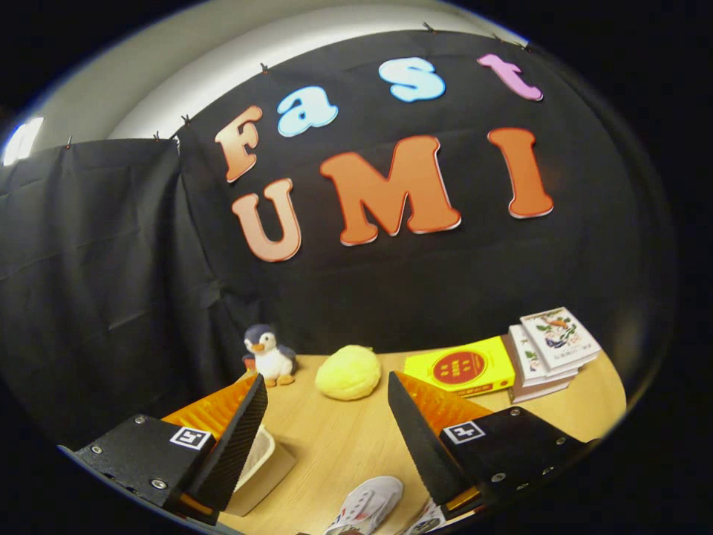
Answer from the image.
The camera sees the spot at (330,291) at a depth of 82.3 cm.
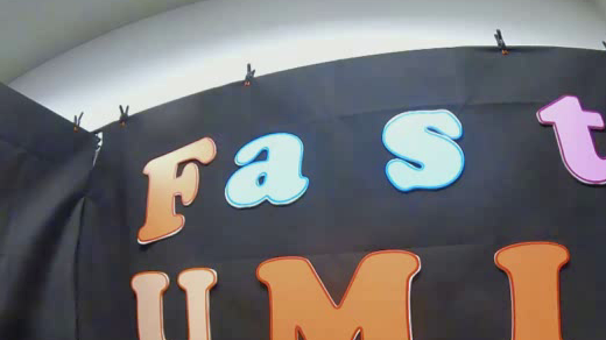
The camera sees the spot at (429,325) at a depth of 63.4 cm.
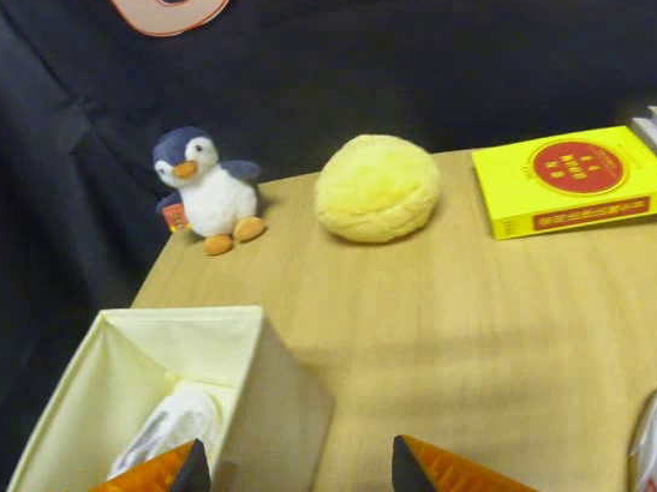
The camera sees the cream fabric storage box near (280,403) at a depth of 24.9 cm.
